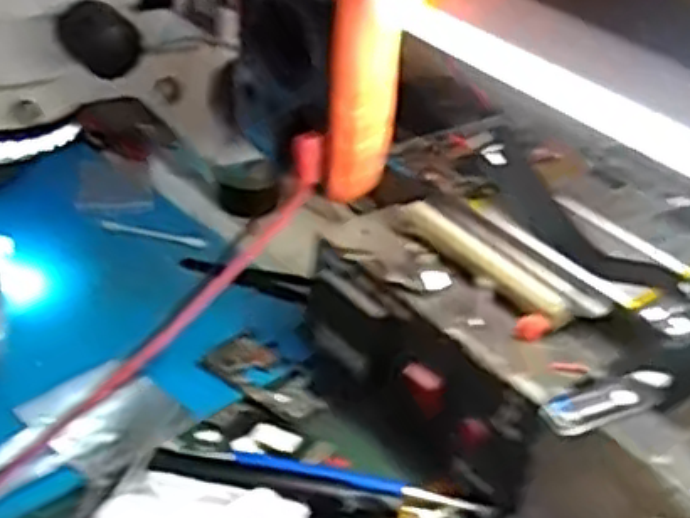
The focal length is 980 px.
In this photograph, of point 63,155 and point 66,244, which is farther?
point 63,155

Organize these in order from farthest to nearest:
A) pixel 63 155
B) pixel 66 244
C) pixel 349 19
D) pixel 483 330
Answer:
1. pixel 63 155
2. pixel 66 244
3. pixel 483 330
4. pixel 349 19

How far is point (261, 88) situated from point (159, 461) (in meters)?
0.189

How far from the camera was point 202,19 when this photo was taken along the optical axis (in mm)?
608

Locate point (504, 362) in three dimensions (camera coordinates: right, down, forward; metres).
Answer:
(0.075, 0.048, 0.462)

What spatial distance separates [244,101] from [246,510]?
20.1 centimetres

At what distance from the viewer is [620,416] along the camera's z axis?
428mm

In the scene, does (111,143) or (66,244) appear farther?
(111,143)

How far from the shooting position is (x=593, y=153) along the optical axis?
1.965 ft

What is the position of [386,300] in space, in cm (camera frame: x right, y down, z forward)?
(2.2, 2.1, 51.1)

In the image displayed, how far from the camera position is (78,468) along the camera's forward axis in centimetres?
49.3

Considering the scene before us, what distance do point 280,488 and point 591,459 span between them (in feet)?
0.494

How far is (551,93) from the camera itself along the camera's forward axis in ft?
1.308

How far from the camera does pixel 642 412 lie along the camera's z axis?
0.431 meters

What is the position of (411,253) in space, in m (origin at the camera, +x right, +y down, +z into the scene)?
(0.034, -0.003, 0.493)

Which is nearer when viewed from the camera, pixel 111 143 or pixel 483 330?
pixel 483 330

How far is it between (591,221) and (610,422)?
138 millimetres

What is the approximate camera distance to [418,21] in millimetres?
438

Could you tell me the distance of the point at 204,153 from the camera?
607 millimetres

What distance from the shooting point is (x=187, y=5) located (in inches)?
23.96

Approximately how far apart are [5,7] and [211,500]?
253 mm

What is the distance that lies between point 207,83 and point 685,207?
28.5 centimetres

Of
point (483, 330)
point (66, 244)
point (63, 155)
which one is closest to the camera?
point (483, 330)
